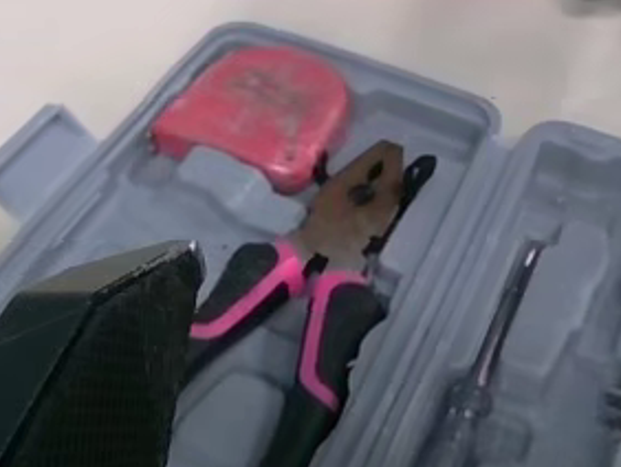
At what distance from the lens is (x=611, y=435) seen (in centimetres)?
23.5

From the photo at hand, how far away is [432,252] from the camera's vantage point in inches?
10.51

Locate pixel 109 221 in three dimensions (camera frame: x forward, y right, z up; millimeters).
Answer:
(286, -64, 4)

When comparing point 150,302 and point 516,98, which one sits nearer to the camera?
point 150,302

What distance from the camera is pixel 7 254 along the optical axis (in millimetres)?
270

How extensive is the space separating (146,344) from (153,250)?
0.50 inches

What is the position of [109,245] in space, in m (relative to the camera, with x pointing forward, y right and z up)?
(0.280, -0.062, -0.003)

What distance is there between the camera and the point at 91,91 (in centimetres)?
33.9

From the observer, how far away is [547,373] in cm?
24.2

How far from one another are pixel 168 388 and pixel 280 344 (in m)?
0.161

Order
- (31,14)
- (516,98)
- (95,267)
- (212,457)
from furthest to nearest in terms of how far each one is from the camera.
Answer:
(31,14), (516,98), (212,457), (95,267)

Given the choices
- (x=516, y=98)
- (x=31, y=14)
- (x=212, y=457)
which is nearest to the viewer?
(x=212, y=457)

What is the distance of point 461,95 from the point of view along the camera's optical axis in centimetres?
30.8

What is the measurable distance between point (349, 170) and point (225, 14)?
11.7 cm

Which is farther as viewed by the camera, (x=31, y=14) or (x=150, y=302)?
(x=31, y=14)

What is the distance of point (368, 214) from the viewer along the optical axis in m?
0.277

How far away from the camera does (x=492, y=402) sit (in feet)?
0.787

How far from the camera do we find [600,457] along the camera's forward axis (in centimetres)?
23.2

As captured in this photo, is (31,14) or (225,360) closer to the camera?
(225,360)

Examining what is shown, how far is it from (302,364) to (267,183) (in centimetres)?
7.1

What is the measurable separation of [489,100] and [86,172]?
150mm

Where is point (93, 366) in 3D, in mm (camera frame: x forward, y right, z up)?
(74, -18, -11)

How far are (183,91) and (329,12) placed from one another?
85 mm
